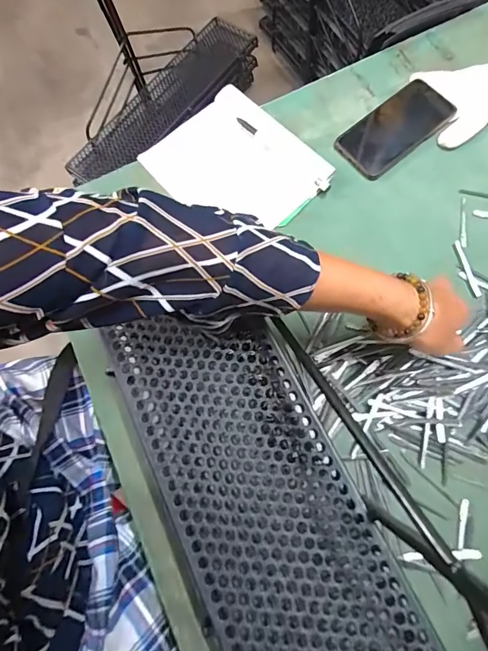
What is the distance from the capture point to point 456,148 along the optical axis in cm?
49.9

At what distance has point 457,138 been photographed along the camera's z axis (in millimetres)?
498

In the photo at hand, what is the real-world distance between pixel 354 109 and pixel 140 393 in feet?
1.451

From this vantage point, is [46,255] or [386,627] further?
[386,627]

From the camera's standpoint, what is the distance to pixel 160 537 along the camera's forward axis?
46.1 centimetres

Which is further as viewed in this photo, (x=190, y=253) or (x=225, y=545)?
(x=225, y=545)

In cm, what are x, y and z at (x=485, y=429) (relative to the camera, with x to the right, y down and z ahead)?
(24.4, 9.5, 44.2)

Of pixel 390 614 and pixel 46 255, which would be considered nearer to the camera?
pixel 46 255

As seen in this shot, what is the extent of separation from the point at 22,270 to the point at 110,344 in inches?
8.35

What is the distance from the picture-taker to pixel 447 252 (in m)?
0.478

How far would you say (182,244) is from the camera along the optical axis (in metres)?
0.264

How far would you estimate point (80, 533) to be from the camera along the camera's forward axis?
0.486 meters

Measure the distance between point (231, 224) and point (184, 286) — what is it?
0.174ft

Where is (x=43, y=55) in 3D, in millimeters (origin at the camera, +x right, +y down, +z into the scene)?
(-744, -1012, 1396)

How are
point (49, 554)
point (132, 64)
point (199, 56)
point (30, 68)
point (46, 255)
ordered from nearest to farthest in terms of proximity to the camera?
point (46, 255)
point (49, 554)
point (132, 64)
point (199, 56)
point (30, 68)

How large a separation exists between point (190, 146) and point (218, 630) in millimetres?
490

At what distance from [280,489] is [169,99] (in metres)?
1.047

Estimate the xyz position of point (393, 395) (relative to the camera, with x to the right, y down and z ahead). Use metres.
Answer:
(0.156, 0.062, 0.451)

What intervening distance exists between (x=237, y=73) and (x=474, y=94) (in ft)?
2.382

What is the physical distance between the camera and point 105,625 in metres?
0.462

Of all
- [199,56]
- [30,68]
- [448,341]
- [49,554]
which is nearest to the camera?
[448,341]

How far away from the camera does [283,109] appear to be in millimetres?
528

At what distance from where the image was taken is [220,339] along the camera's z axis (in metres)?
0.408
